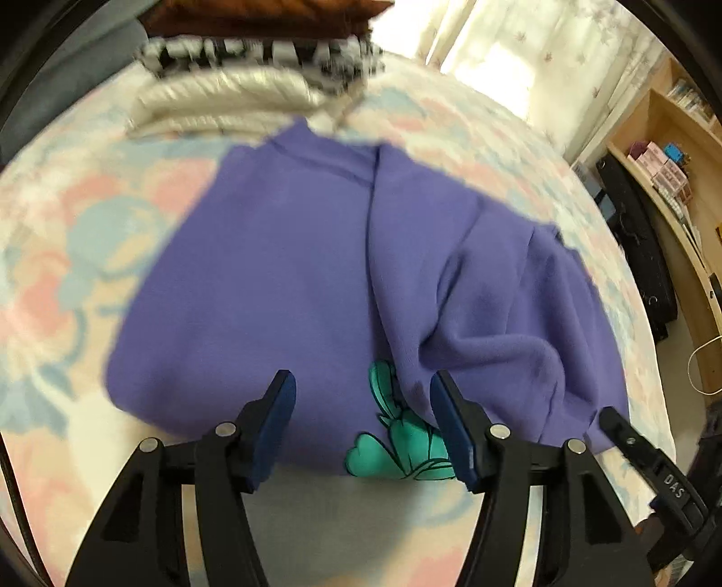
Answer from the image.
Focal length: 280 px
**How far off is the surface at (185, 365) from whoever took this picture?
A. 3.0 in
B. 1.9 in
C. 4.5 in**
C

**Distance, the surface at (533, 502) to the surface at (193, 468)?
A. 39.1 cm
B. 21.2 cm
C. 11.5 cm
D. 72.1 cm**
B

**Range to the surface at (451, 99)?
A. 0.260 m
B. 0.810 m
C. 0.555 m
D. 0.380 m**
C

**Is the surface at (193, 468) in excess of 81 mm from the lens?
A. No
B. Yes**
A

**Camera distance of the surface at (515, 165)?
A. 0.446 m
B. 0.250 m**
A

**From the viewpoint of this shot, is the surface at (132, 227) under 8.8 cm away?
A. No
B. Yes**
A

